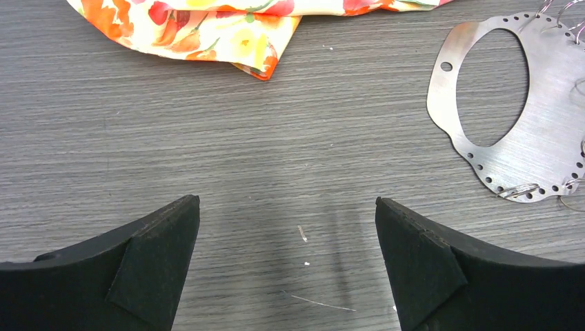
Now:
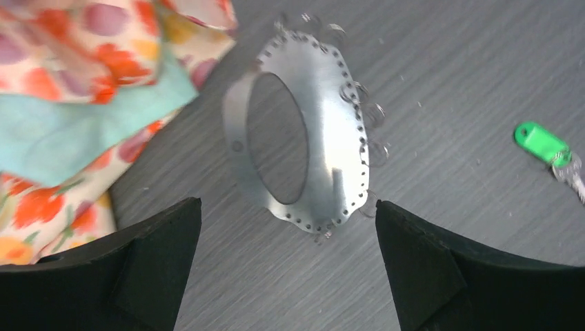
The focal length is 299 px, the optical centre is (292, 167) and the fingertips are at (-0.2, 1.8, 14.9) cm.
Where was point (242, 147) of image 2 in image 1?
[451, 70]
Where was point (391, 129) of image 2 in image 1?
out of view
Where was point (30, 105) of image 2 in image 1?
out of view
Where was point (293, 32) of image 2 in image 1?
[550, 17]
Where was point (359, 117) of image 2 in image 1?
out of view
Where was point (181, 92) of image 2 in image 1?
out of view
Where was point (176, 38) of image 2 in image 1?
out of view
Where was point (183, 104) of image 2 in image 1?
[423, 2]
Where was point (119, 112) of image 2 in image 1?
out of view
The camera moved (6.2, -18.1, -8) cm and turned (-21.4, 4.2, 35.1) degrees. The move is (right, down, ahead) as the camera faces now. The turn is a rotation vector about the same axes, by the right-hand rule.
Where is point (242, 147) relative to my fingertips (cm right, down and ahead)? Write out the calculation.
Same point in image 1: (451, 70)
Lens distortion: small
With the camera's turn undone = (451, 70) rotated by (21.4, -4.2, -35.1) degrees = (322, -162)
Shift in y = -162 - 147 = -309 px
Pixels from centre = -162 - 167 = -329 px
Depth = (focal length * move down - pixels from centre * move ahead) / shift = (299 * (-18.1) - (-329) * (-8)) / (-309) = (-5411.9 - 2632) / (-309) = -8043.9 / (-309) = 26.0 cm
Right of the camera = (x - centre x) * depth / focal length = (242 - 292) * 26.0 / 299 = -4.3 cm
Down from the camera = (y - centre y) * depth / focal length = (147 - 167) * 26.0 / 299 = -1.7 cm
Offset = (right, down, depth) - fingertips = (-4.3, -1.7, 26.0) - (-0.2, 1.8, 14.9) = (-4.1, -3.5, 11.1) cm
Would the fingertips close on that exact spot? no
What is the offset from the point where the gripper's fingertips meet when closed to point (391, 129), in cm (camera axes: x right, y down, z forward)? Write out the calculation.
Same point in image 1: out of view, so can't triangulate
Depth by eye ≈ 25.5 cm
Right of the camera = (x - centre x) * depth / focal length = (391 - 292) * 25.5 / 299 = 8.4 cm
Down from the camera = (y - centre y) * depth / focal length = (129 - 167) * 25.5 / 299 = -3.2 cm
Offset = (right, down, depth) - fingertips = (8.4, -3.2, 25.5) - (-0.2, 1.8, 14.9) = (8.6, -5.0, 10.6) cm
Would the fingertips close on that exact spot? no
